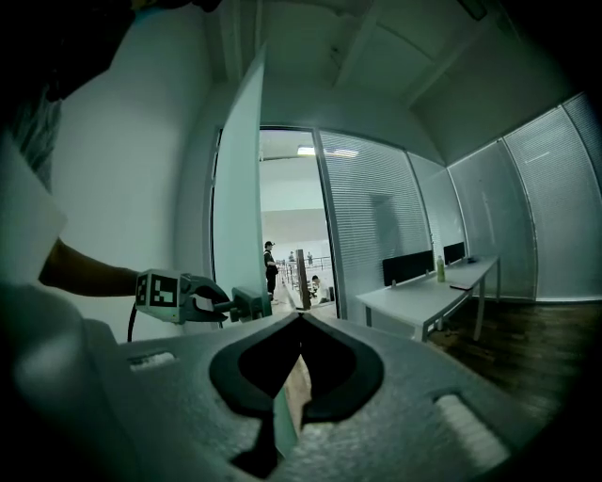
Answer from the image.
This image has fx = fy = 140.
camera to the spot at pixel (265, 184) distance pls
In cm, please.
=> 286.6 centimetres
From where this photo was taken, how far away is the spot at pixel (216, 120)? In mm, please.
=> 961 millimetres
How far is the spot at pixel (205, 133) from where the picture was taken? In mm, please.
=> 927 millimetres
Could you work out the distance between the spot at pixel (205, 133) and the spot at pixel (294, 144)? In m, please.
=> 1.970 metres
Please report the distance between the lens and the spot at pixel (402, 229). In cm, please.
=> 121.8 centimetres
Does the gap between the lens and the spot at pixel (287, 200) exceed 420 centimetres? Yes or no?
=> no
